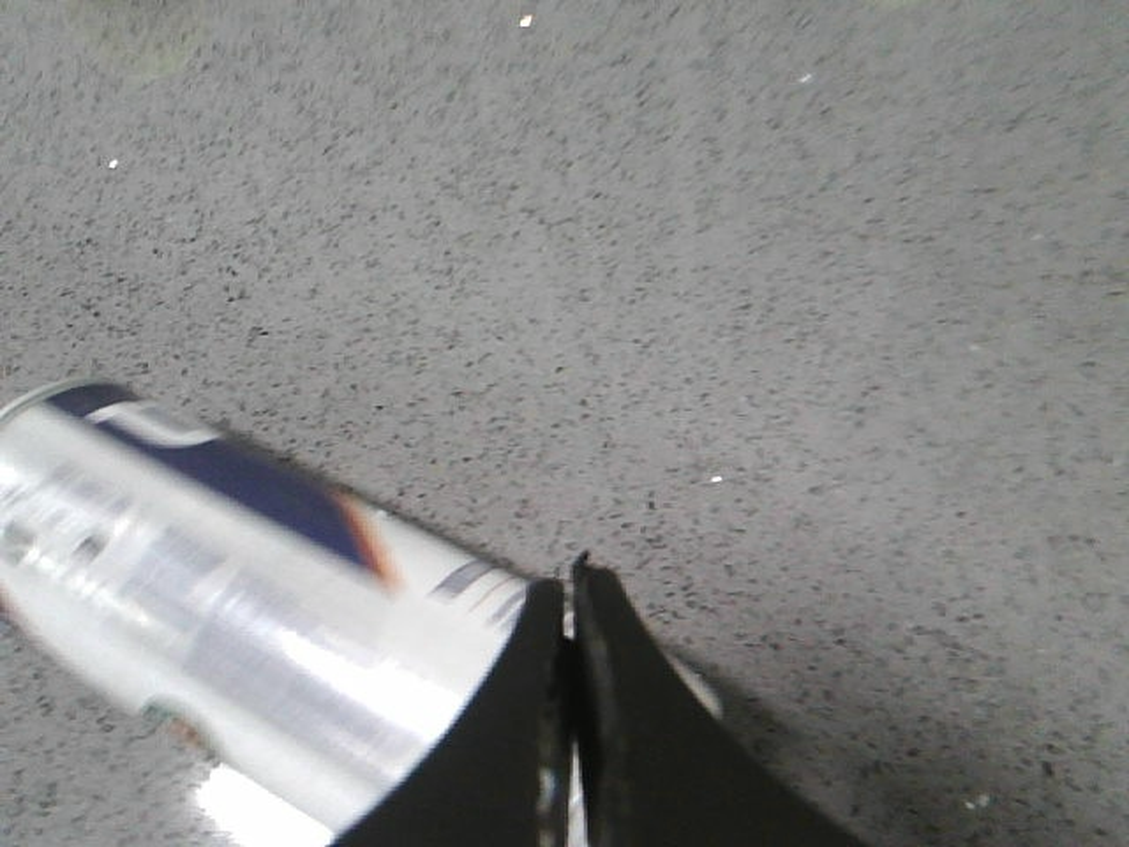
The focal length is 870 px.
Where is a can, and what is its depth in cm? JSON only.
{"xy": [221, 590], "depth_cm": 22.0}
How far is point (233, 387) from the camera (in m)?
0.323
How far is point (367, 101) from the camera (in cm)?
38.0
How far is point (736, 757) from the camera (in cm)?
7.3
